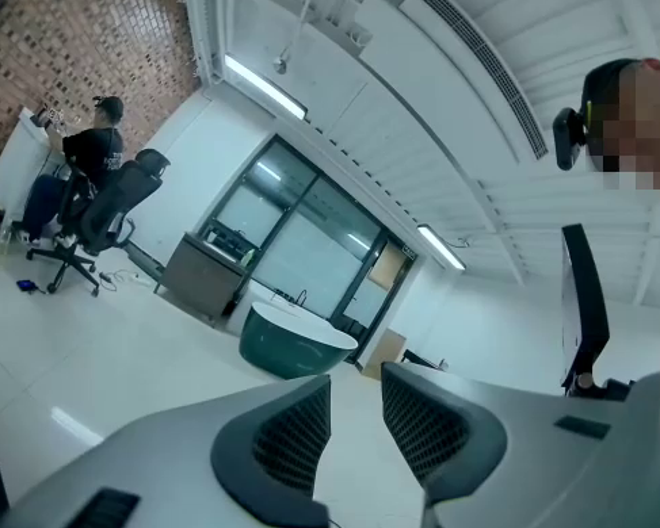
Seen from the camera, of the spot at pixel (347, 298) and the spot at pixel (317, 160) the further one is the spot at pixel (347, 298).
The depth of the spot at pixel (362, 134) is 2.35 m.
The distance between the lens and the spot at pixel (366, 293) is 3.81 m.
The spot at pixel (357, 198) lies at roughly 3.45 m from the camera.
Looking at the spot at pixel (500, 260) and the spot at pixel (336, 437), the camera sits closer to the spot at pixel (336, 437).
